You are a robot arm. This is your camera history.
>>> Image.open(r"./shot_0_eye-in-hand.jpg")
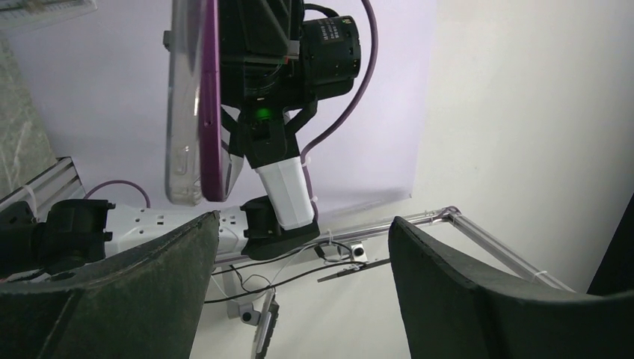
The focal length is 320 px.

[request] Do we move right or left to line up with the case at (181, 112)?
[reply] Left
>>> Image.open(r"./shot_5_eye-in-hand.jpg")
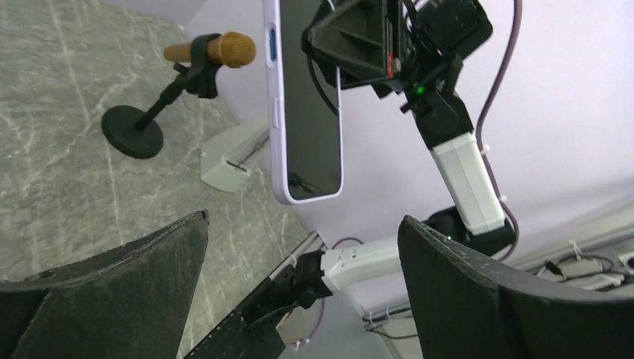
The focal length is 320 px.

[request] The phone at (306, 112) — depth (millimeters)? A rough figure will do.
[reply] 215mm
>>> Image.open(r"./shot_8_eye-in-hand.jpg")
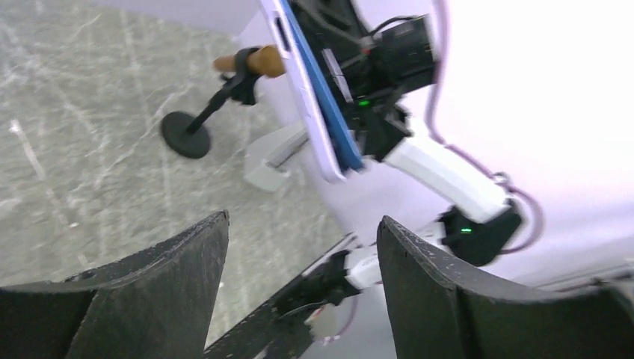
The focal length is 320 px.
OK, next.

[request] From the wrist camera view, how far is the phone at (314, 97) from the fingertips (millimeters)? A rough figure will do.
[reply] 85mm
